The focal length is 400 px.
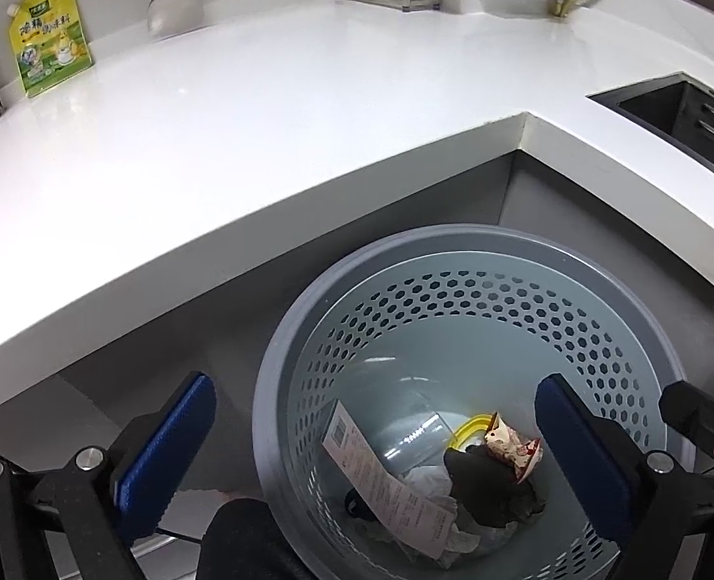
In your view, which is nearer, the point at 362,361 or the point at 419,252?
the point at 419,252

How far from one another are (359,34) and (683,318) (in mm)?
464

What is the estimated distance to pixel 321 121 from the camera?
25.6cm

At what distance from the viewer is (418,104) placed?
27.2 cm

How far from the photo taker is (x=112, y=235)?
0.608 feet

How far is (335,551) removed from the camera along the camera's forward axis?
154 millimetres

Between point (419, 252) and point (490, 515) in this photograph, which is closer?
point (419, 252)

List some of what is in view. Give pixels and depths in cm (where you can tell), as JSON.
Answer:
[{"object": "white L-shaped counter", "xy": [279, 134], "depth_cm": 24.5}, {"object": "yellow-green pouch", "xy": [48, 36]}, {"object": "red-and-white snack wrapper", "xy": [513, 444], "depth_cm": 38.0}, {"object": "grey perforated trash bin", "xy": [461, 258], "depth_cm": 29.2}, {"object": "yellow lid", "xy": [471, 425], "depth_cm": 42.1}, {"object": "paper receipt", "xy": [383, 487], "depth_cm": 36.2}]

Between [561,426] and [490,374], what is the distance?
29.8 cm

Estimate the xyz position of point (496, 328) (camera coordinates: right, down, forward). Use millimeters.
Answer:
(122, 35, 336)

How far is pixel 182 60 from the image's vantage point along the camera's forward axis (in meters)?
0.40

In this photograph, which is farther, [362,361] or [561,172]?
[362,361]

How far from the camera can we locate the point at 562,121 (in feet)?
0.85

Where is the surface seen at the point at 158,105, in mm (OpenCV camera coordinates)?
(-182, -163, 301)

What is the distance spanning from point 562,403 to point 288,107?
0.879 ft

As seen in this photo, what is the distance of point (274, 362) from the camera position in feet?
0.70

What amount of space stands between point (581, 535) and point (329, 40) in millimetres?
549

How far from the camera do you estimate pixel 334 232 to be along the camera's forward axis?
0.825 feet
